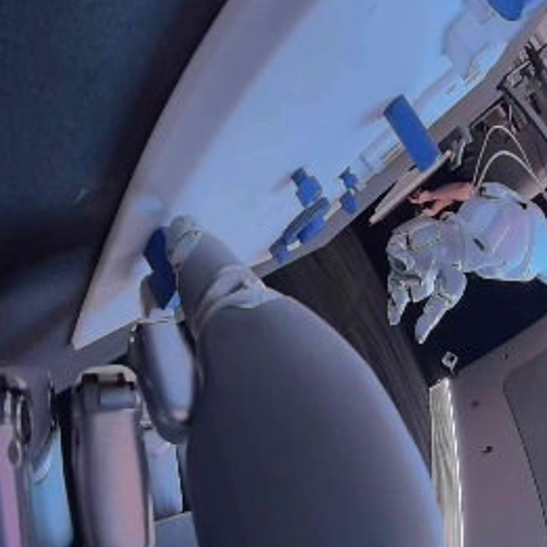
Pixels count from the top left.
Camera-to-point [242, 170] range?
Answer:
Point [242, 170] sits about 4.3 in away.
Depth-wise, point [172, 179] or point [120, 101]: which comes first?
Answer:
It looks like point [120, 101] is nearer.
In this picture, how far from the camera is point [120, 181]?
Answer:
The camera is 3.5 in from point [120, 181].
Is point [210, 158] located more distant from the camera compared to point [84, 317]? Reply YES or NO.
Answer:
NO.
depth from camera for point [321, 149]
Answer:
Roughly 6.0 in from the viewpoint.
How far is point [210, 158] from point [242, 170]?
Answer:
Around 1.0 in.
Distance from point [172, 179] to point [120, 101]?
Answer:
Approximately 1.1 in.
